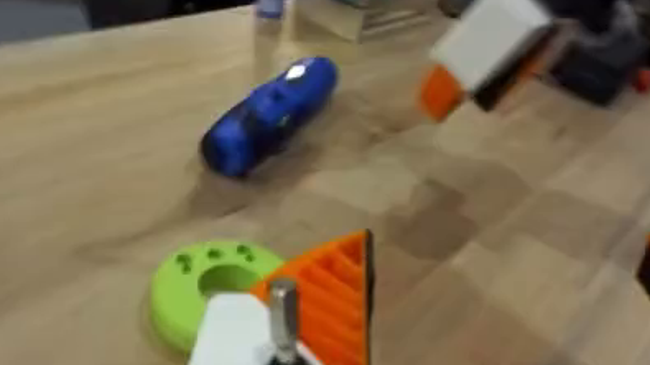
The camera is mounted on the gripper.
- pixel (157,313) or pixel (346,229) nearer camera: pixel (157,313)
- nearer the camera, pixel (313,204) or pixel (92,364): pixel (92,364)
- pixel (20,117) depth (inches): 22.4
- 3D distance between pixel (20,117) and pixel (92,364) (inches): 12.2
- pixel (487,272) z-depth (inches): 17.2
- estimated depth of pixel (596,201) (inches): 21.0
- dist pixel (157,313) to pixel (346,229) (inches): 6.5
